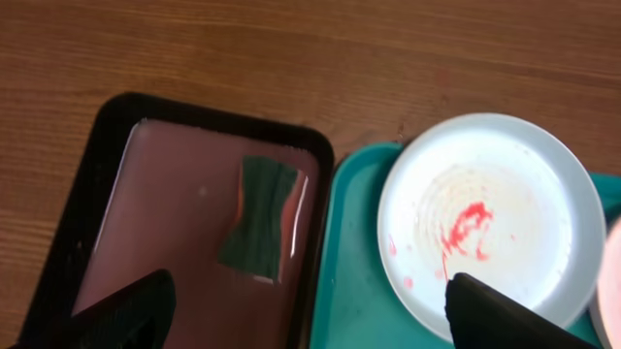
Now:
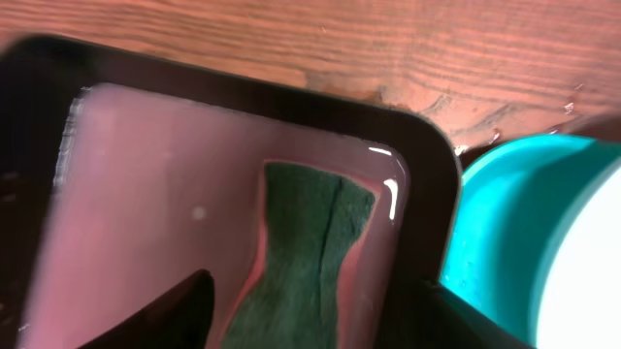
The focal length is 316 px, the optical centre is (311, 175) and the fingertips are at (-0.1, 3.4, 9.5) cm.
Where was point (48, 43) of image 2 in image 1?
[126, 94]
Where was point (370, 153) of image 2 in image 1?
[298, 155]
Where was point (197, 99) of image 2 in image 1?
[203, 126]
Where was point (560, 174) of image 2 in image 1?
[391, 161]
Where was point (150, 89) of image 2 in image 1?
[177, 121]
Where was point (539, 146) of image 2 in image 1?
[381, 148]
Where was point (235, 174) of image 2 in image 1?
[224, 169]
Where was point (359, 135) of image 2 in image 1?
[292, 144]
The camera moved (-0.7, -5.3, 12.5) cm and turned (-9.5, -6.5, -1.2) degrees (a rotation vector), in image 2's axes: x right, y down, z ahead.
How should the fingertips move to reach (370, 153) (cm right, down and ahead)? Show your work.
In image 1: (298, 155)
Lens distortion: small
Without the rotation = (298, 155) rotated by (9.5, 6.5, 1.2) degrees = (335, 101)
Disparity in y = 101 - 153 = -52 px
Pixels from centre = 101 - 175 = -74 px
Depth = (focal length * move down - pixels from centre * move ahead) / disparity = (316 * (-5.3) - (-74) * 12.5) / (-52) = (-1674.8 - (-925)) / (-52) = -749.8 / (-52) = 14.4 cm
Right of the camera = (x - centre x) * depth / focal length = (370 - 311) * 14.4 / 316 = 2.7 cm
Down from the camera = (y - centre y) * depth / focal length = (153 - 175) * 14.4 / 316 = -1.0 cm
From the fingertips = (right, down, depth) - fingertips = (2.7, -1.0, 14.4) - (-0.1, 3.4, 9.5) = (2.8, -4.4, 4.9) cm
Between the fingers? no
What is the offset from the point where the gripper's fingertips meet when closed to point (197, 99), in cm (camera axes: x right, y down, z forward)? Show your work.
In image 1: (203, 126)
Lens distortion: small
Without the rotation = (203, 126) rotated by (9.5, 6.5, 1.2) degrees = (240, 71)
Disparity in x = 240 - 197 = 43 px
Pixels from centre = 240 - 311 = -71 px
Depth = (focal length * move right - pixels from centre * move ahead) / disparity = (316 * (-0.7) - (-71) * 12.5) / 43 = (-221.2 - (-887.5)) / 43 = 666.3 / 43 = 15.5 cm
Right of the camera = (x - centre x) * depth / focal length = (197 - 311) * 15.5 / 316 = -5.6 cm
Down from the camera = (y - centre y) * depth / focal length = (99 - 175) * 15.5 / 316 = -3.7 cm
From the fingertips = (right, down, depth) - fingertips = (-5.6, -3.7, 15.5) - (-0.1, 3.4, 9.5) = (-5.5, -7.1, 6.0) cm
Between the fingers? no
